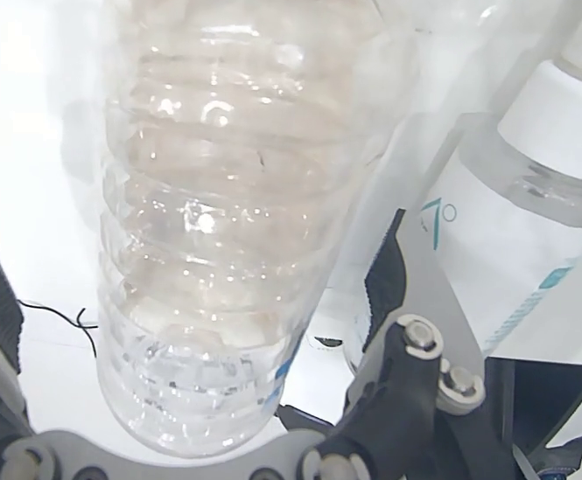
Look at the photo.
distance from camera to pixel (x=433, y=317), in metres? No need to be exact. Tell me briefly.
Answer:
Depth: 0.10 meters.
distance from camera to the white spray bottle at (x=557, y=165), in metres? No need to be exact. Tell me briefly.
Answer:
Depth: 0.10 meters.
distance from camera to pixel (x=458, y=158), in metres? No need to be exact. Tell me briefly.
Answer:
Depth: 0.12 meters.
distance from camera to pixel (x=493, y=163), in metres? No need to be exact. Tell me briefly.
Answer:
Depth: 0.11 meters.
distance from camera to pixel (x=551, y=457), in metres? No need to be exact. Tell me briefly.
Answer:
Depth: 0.82 meters.
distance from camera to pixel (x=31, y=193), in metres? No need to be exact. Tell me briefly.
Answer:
Depth: 0.14 meters.
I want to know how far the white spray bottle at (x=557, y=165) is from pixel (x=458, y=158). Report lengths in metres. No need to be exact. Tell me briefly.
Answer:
Around 0.02 meters, point to point.
